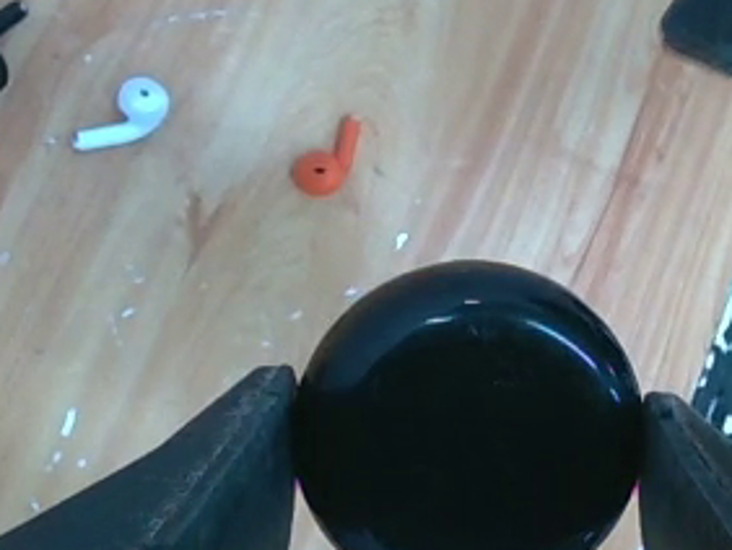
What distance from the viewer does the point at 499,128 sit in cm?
37.9

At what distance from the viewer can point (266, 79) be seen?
35.3cm

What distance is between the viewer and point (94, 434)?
1.074 ft

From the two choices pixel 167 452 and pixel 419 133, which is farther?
pixel 419 133

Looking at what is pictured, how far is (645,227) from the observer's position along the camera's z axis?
1.298 ft

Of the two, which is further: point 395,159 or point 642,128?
point 642,128

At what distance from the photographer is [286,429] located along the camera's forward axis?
0.431ft

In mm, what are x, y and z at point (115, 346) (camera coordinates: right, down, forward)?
(-79, 23, 331)

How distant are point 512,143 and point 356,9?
2.98 inches

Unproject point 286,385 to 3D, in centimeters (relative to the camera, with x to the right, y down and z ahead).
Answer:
(-1.0, 1.5, 13.9)

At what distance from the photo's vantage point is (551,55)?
0.388 meters

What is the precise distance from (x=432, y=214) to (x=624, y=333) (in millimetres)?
91

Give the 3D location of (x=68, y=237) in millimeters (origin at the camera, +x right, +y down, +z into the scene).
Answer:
(-93, -12, 329)

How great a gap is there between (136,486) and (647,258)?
32.4 centimetres

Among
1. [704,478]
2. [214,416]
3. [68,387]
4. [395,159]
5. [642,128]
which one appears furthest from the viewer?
[642,128]

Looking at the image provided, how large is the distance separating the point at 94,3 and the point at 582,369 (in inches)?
10.09

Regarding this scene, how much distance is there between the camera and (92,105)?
0.334 metres

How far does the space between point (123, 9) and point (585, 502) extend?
0.855 ft

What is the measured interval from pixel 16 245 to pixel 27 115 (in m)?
0.041

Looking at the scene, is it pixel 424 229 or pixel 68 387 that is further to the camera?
pixel 424 229

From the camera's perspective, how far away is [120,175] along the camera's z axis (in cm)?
33.5

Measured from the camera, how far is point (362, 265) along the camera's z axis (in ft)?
1.176

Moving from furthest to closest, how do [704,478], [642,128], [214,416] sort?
[642,128], [214,416], [704,478]
